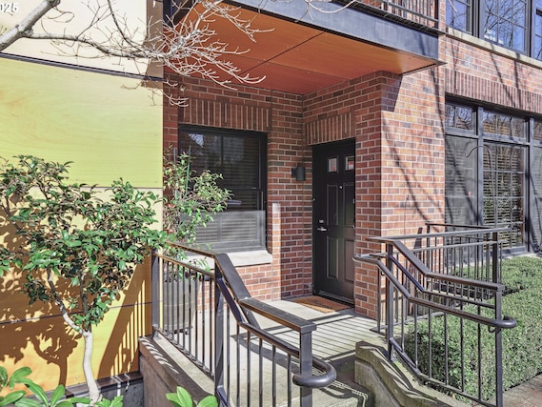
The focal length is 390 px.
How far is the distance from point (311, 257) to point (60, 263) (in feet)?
11.5

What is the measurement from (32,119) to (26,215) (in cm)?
81

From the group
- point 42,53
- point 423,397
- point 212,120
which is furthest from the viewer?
point 212,120

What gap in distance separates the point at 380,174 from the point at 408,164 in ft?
1.48

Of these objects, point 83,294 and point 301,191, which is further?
point 301,191

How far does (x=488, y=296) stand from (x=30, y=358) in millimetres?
4270

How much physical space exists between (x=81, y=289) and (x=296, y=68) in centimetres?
291

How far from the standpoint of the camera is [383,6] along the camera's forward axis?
4203 millimetres

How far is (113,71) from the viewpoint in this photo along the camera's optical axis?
304cm

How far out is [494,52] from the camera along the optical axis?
5438mm

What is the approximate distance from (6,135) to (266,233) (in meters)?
3.05

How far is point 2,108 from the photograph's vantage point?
8.78 ft

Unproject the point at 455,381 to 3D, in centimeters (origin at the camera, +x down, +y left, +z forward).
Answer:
(116, -121, 251)

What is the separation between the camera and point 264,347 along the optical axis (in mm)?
3410

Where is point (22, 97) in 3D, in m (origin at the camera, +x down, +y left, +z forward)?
(-0.73, 1.72, 2.74)

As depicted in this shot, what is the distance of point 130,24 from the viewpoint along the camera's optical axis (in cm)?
306

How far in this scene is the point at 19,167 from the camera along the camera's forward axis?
2694mm

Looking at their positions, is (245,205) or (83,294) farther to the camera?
(245,205)

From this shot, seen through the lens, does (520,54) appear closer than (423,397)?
No

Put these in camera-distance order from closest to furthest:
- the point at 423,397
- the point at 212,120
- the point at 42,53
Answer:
the point at 423,397 < the point at 42,53 < the point at 212,120

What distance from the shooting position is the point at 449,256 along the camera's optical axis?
4.89 meters

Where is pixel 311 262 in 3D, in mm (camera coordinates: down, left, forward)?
(807, -549, 5301)

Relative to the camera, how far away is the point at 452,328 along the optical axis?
2.81 m
